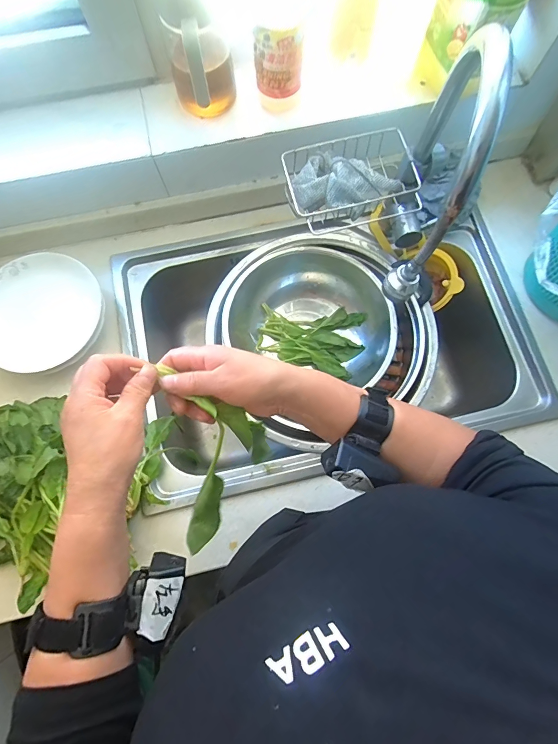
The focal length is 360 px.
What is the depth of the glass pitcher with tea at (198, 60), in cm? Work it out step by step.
Edge pixels: (190, 19), (212, 118)
Real size ≈ 14.2 cm
Size in pixels = √((212 − 190)² + (118 − 19)²) = 101 px
Distance = focal length × real size ÷ size in pixels = 360 × 14.2 ÷ 101 = 50.6 cm
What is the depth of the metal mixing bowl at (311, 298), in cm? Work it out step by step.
Edge pixels: (224, 297), (396, 349)
Real size ≈ 32.2 cm
Size in pixels = √((396 − 224)² + (349 − 297)²) = 180 px
Distance = focal length × real size ÷ size in pixels = 360 × 32.2 ÷ 180 = 64.4 cm
